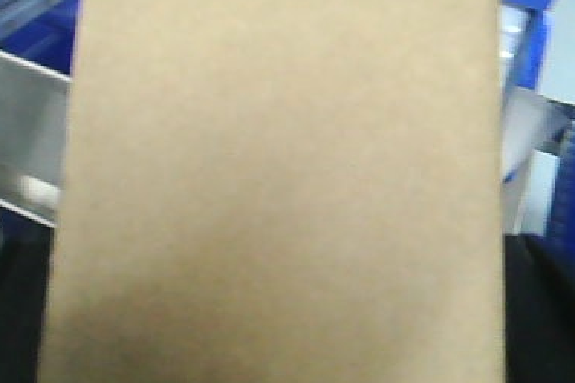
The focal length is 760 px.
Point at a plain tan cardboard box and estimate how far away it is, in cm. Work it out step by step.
Position in the image: (277, 296)
Edges: (72, 105), (497, 105)
Span in the image = 497 - 72 = 425 px
Actual span ≈ 5.0 cm
Depth = focal length * actual span / span in the image = 760 * 5.0 / 425 = 8.9 cm
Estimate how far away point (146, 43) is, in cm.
8.8
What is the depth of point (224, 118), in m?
0.086
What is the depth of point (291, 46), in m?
0.086
